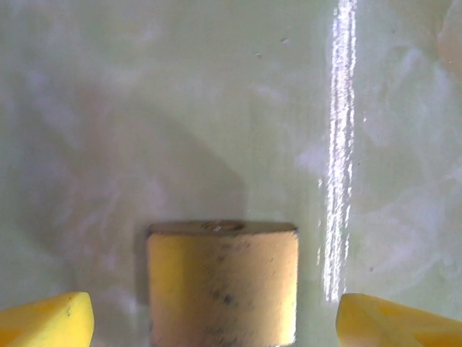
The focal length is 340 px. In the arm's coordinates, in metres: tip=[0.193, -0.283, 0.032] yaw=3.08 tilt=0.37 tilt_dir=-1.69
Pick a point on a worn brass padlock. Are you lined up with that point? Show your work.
Worn brass padlock: pixel (224, 275)
Going straight down, the gripper lands at: (214, 280)
Error right in the image ≈ 0.003 m
Error up in the image ≈ 0.002 m
Image right, in the arm's axes = (cos(yaw), sin(yaw)) = (cos(3.08), sin(3.08)) = (-0.998, 0.062)
Image up, in the arm's axes = (-sin(yaw), cos(yaw)) = (-0.062, -0.998)
Move = error right · image right + error up · image up = 0.003 · (-0.998, 0.062) + 0.002 · (-0.062, -0.998) = (-0.003, -0.002) m
Goal = tip + move = (0.193, -0.283) + (-0.003, -0.002) = (0.190, -0.285) m
Length of the move = √((-0.003)² + (-0.002)²) = 0.004 m
Lined up (within 0.02 m)? 0.004 < 0.02, so yes
